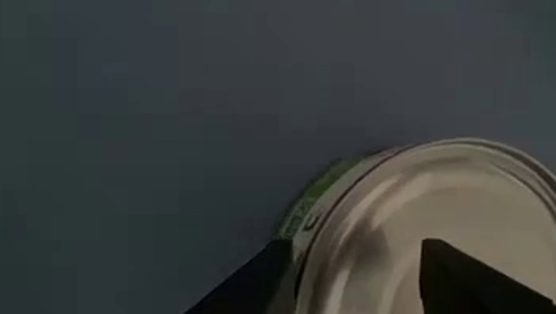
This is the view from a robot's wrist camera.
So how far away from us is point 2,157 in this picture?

12.3 centimeters

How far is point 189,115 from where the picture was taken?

13.5 centimeters

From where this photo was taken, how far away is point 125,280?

13.0 centimeters

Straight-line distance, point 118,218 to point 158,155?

1.8 centimeters

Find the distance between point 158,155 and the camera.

13.3 centimeters

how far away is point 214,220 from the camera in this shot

13.6 centimeters

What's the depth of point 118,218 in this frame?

13.0 centimeters

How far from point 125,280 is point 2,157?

4.1 centimeters

